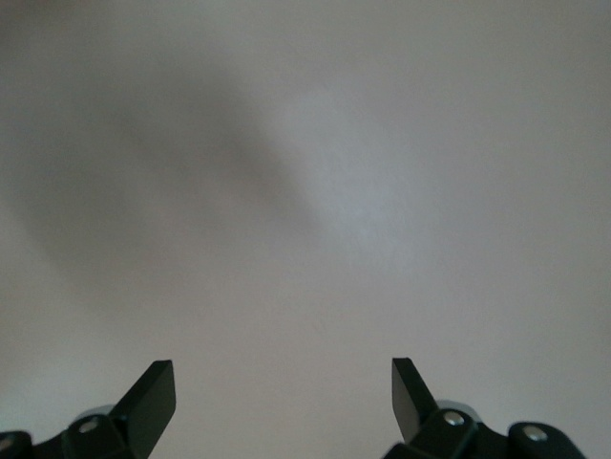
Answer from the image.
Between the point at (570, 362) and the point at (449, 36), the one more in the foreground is the point at (449, 36).
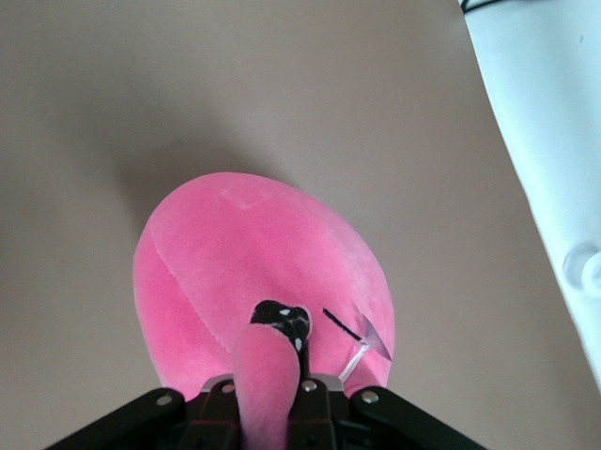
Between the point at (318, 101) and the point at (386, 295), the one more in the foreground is the point at (386, 295).
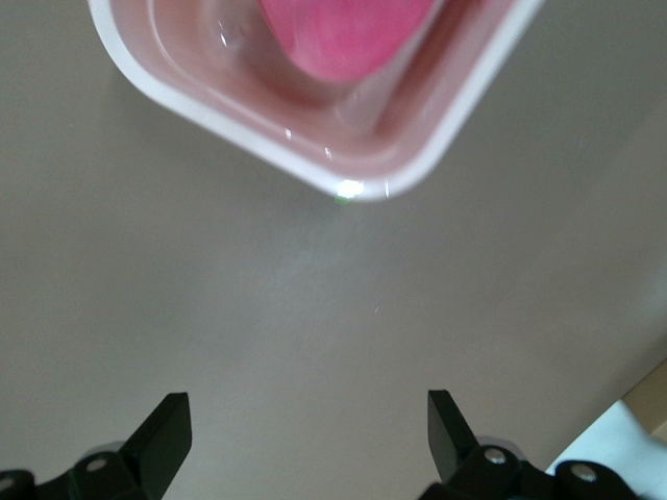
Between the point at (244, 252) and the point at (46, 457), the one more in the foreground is the point at (244, 252).
